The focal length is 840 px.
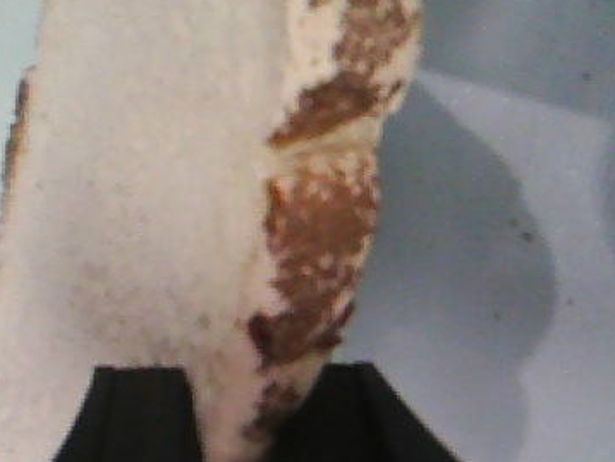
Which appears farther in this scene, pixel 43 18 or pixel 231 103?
pixel 43 18

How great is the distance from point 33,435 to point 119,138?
2.38 inches

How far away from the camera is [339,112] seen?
9.1 centimetres

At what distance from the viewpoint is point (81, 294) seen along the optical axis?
0.441 ft

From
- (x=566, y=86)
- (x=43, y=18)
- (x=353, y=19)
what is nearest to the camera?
(x=353, y=19)

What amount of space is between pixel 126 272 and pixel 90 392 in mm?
26

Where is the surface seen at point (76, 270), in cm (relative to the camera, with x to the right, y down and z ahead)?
(-3.8, 0.7, 13.7)

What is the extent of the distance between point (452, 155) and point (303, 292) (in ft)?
0.173

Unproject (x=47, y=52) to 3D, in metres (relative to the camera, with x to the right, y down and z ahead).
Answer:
(-0.047, -0.032, 0.148)

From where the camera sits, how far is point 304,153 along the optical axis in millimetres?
92

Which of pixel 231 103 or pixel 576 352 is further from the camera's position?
pixel 576 352

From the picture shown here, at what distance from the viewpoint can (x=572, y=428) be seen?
0.128 m

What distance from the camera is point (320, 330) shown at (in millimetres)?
95

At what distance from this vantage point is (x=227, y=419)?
0.311ft

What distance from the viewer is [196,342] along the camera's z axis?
0.336 ft

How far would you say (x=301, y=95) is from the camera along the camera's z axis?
8.8 cm

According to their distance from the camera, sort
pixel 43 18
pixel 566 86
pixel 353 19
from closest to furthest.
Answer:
pixel 353 19, pixel 566 86, pixel 43 18

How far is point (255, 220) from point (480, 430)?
6.3 centimetres

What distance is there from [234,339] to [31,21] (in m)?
0.114

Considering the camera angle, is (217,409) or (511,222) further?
(511,222)

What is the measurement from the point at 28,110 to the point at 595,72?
0.099 metres

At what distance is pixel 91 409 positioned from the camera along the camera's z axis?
0.096 meters

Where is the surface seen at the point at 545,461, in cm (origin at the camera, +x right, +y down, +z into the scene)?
(3.5, 3.4, 13.0)
